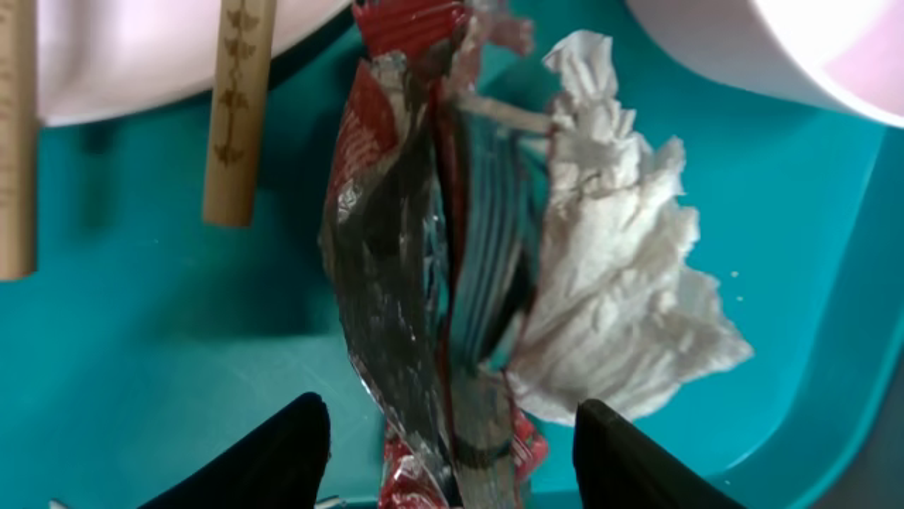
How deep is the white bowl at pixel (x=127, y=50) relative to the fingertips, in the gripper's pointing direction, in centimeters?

About 2.6 cm, forward only.

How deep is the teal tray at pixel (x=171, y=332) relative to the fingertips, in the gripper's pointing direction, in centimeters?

About 2.0 cm, forward only.

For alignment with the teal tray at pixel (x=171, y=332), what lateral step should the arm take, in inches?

It's 2.6 in left.

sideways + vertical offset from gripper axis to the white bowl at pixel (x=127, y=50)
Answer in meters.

It's 0.062 m left and 0.069 m up.

